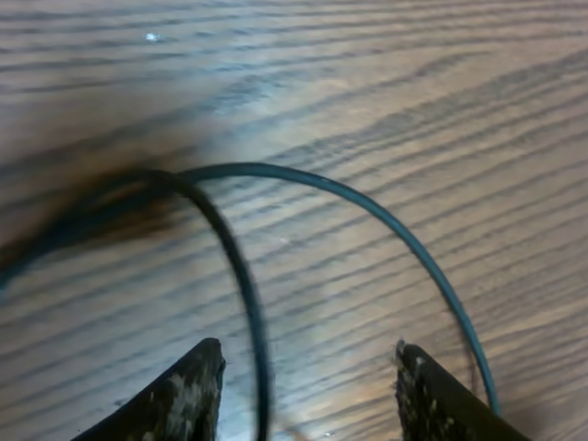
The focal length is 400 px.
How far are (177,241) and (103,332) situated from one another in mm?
36

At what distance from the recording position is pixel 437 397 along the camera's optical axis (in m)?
0.066

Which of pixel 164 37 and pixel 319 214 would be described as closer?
pixel 164 37

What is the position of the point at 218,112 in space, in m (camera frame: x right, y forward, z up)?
(-0.023, 0.126, 0.034)

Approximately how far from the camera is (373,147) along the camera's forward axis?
5.60 inches

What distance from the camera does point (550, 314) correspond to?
0.183 m

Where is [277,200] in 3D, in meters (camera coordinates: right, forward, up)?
(-0.005, 0.136, 0.007)

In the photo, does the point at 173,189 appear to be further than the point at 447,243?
No

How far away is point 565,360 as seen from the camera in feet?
0.630

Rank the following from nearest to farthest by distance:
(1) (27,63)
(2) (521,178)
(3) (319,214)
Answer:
(1) (27,63), (3) (319,214), (2) (521,178)

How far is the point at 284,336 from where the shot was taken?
14.5cm

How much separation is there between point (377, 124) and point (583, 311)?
0.487 ft

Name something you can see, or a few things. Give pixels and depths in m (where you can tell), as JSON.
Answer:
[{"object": "cables", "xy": [395, 223]}, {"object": "counter", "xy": [535, 112], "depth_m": 0.160}]

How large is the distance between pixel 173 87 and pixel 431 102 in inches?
3.59

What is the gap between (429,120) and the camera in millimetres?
147

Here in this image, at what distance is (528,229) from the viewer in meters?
0.170

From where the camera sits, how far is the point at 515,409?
0.187 meters

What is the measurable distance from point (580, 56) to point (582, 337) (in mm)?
136
